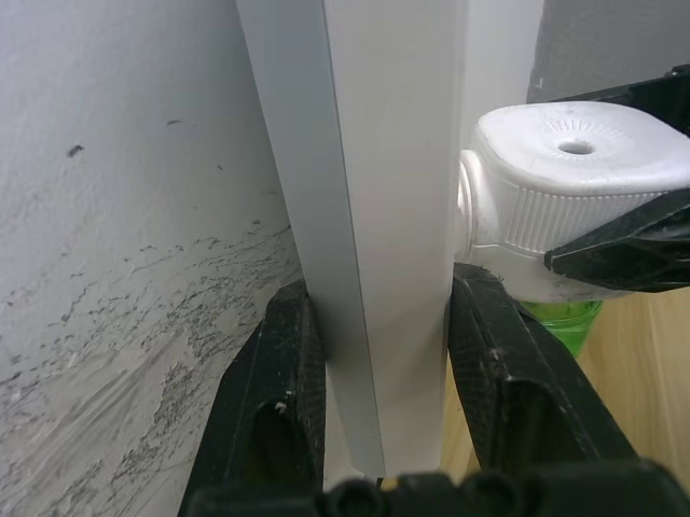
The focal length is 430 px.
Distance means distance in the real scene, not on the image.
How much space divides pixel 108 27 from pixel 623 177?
0.334 feet

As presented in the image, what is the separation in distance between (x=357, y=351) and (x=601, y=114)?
0.295ft

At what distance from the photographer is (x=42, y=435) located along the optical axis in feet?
0.27

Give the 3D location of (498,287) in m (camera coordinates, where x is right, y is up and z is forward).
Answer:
(0.029, -0.006, 0.081)

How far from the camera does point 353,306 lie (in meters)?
0.08

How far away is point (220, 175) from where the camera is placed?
0.10m

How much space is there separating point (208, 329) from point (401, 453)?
0.06 meters

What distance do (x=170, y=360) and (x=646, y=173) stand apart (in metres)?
0.12

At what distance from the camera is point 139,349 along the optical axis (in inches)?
3.73

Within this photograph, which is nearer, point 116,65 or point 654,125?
point 116,65

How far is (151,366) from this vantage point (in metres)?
0.10

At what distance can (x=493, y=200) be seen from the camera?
9.7 cm

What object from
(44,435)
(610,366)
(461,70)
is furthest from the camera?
(610,366)

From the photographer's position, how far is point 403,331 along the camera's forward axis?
84 millimetres

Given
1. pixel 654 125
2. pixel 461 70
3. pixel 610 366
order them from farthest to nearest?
pixel 610 366, pixel 654 125, pixel 461 70

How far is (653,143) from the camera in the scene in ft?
0.31

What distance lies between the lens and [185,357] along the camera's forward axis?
0.348 ft

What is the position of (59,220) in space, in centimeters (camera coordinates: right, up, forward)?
(-5.0, 0.6, 7.3)

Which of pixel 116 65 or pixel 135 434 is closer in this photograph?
pixel 116 65

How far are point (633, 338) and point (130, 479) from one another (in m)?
0.47

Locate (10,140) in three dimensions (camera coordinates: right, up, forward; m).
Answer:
(-0.052, 0.018, 0.065)
